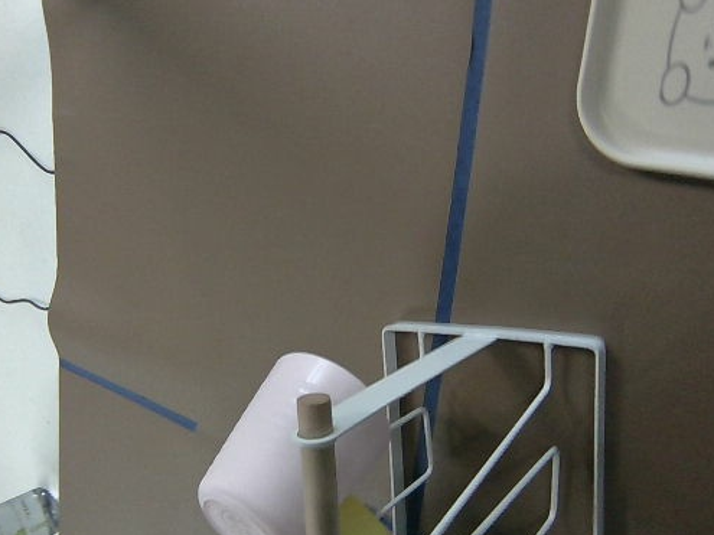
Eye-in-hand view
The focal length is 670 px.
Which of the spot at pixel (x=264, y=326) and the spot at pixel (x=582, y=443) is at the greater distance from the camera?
the spot at pixel (x=264, y=326)
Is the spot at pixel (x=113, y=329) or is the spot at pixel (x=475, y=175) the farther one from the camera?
the spot at pixel (x=113, y=329)
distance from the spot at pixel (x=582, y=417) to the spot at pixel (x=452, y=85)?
20.1cm
